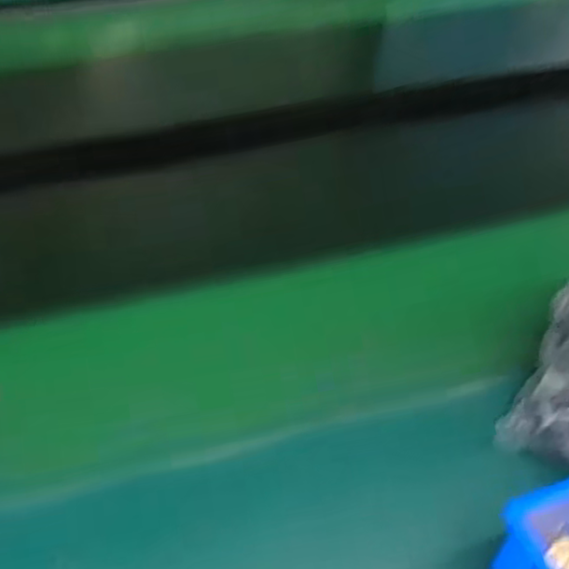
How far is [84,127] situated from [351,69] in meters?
0.45

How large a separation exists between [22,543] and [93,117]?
0.86 m

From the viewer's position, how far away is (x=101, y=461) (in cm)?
39.6

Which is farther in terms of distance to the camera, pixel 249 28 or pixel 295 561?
pixel 249 28

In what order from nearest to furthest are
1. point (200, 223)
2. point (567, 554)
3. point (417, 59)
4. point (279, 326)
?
point (567, 554) → point (279, 326) → point (200, 223) → point (417, 59)

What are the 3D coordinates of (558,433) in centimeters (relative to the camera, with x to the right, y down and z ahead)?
(14.7, 8.1, 36.6)

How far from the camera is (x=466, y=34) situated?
1.26m

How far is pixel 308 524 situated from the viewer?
38.7 centimetres

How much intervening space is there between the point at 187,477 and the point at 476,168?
0.44 meters

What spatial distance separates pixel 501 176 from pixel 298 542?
43.2cm

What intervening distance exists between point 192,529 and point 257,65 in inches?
31.54

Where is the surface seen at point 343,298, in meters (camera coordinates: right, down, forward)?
(0.059, 0.014, 0.675)

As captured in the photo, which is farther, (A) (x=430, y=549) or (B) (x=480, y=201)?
(B) (x=480, y=201)

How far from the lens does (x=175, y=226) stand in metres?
0.90

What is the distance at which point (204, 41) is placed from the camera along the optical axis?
3.313 feet

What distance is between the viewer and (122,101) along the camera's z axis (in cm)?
107.5

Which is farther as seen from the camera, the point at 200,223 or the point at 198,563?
the point at 200,223

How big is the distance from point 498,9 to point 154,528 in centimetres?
115.7

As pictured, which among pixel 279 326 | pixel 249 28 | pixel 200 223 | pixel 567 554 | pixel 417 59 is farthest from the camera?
pixel 417 59

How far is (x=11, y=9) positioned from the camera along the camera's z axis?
3.241ft

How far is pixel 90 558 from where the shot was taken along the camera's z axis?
0.35 m

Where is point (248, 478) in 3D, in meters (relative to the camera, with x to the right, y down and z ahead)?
(-0.023, 0.120, 0.402)

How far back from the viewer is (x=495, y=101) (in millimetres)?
641
